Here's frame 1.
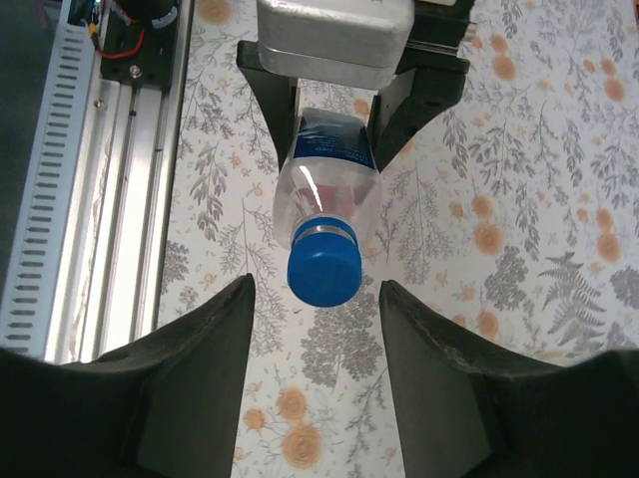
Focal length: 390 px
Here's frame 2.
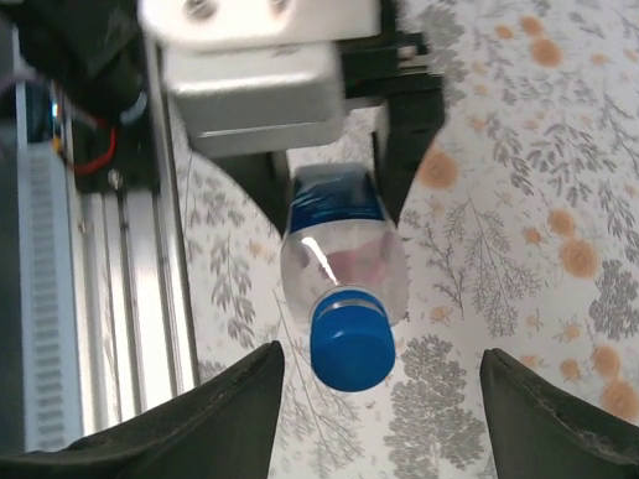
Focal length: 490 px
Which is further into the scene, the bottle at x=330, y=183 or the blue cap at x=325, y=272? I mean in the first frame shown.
The bottle is further.

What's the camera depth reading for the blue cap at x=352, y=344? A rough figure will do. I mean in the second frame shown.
The blue cap at x=352, y=344 sits about 17 cm away.

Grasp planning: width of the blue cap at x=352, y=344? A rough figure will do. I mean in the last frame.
Looks like 3 cm.

